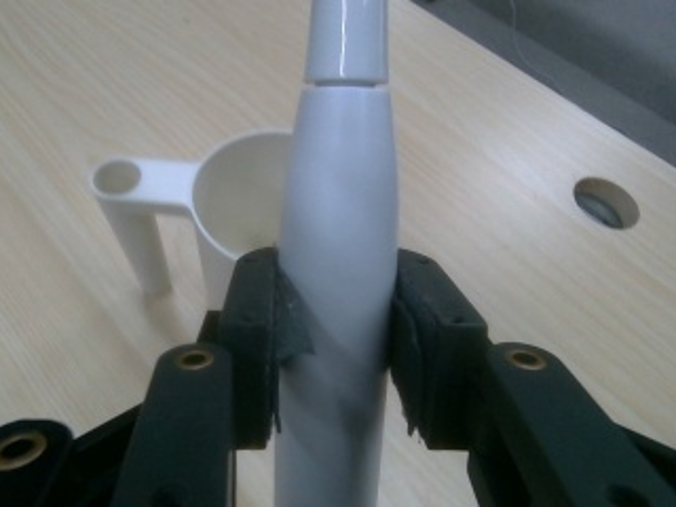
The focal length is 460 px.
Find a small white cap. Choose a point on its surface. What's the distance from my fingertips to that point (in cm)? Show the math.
Where the fingertips would meet: pixel (324, 280), depth ≈ 11.2 cm
Small white cap: pixel (347, 32), depth ≈ 8.4 cm
Forward = object depth - fingertip depth = 8.4 - 11.2 = -2.8 cm
Right of the fingertips ≈ 0.2 cm
Down from the fingertips ≈ -4.7 cm
Total distance = √(forward² + right² + down²) = √((-2.8)² + 0.2² + (-4.7)²) = 5.5 cm
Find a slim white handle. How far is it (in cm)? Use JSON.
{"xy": [142, 186], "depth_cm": 18.9}
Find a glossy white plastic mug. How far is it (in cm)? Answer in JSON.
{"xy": [222, 191], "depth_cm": 22.1}
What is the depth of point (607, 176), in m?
0.362
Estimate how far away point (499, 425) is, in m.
0.062
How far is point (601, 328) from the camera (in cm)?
29.0
